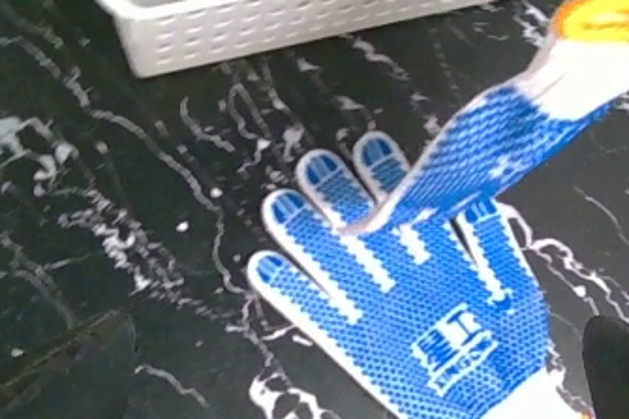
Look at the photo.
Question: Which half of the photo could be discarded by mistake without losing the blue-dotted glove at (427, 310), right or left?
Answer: left

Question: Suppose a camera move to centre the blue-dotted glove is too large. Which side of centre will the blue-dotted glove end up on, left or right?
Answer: left

